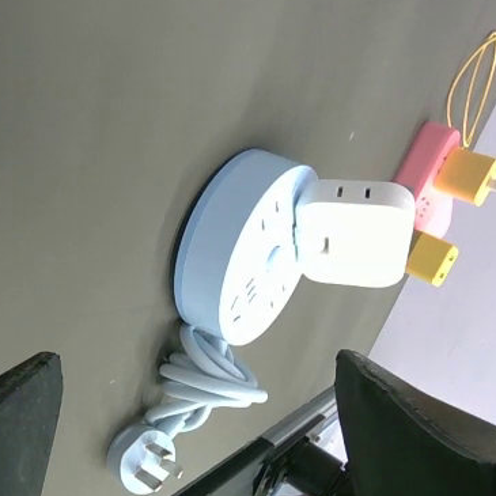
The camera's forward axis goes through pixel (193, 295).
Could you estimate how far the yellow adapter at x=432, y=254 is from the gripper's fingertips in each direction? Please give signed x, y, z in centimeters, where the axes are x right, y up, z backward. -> (22.4, 5.8, -34.6)
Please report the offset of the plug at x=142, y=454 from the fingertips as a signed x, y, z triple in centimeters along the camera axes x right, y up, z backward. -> (-2.9, -6.8, -14.2)
